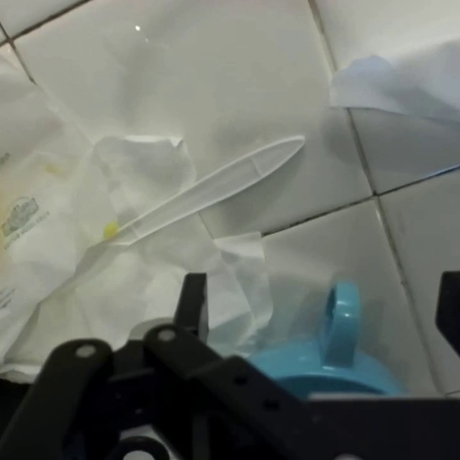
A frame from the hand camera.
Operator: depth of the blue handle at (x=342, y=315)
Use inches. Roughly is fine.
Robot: Maybe 7 inches.
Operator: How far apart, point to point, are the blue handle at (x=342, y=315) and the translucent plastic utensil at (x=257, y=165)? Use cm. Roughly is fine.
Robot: approx 7 centimetres
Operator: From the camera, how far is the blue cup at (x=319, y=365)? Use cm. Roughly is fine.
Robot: Around 18 centimetres.
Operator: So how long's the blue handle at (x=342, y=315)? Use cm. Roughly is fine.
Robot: Maybe 3 centimetres.
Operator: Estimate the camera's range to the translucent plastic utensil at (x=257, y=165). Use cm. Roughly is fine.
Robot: Maybe 19 centimetres.
